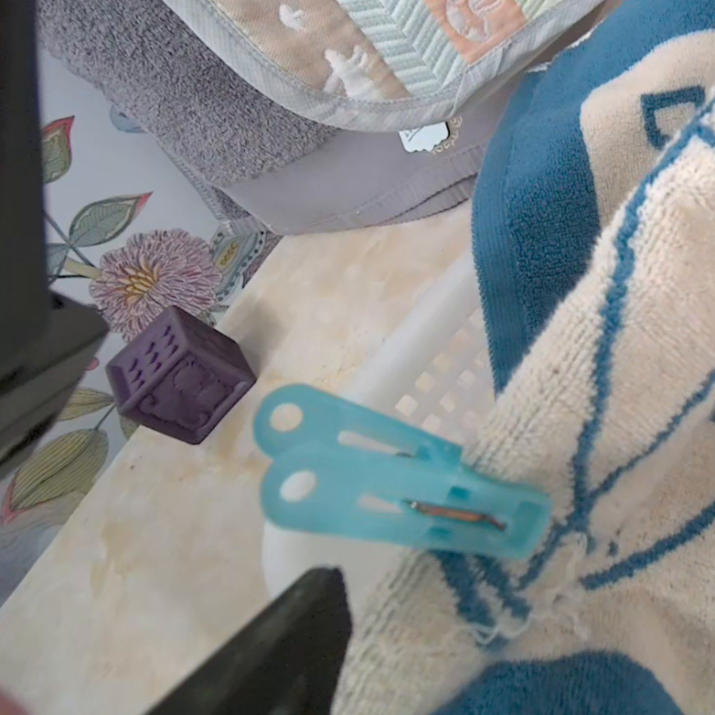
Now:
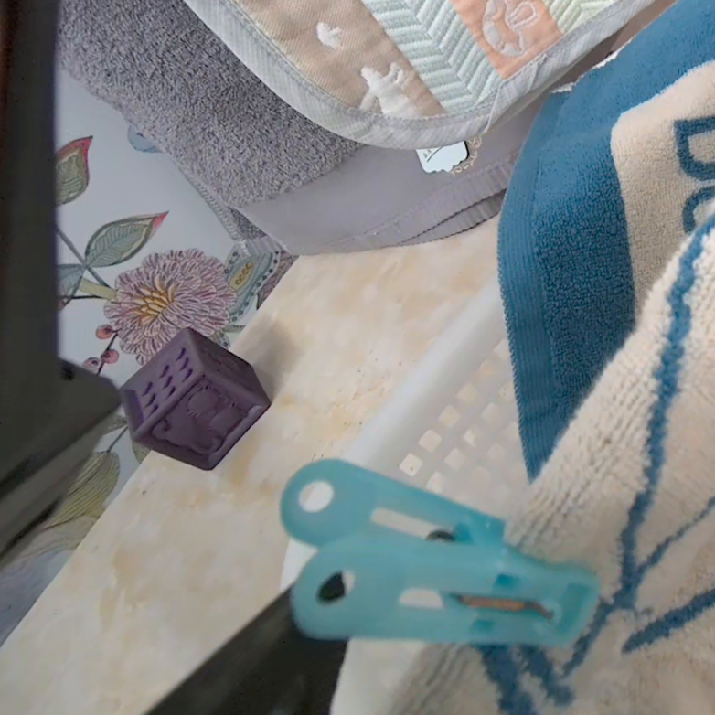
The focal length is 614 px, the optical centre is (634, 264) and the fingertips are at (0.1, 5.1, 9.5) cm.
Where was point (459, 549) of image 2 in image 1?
[416, 463]
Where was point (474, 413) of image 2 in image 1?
[450, 380]
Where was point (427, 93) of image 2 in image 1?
[391, 76]
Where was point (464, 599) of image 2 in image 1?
[421, 507]
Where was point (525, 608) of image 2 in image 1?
[479, 520]
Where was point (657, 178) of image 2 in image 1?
[625, 151]
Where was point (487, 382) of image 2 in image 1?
[463, 350]
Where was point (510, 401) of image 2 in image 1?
[485, 368]
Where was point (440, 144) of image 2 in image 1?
[415, 125]
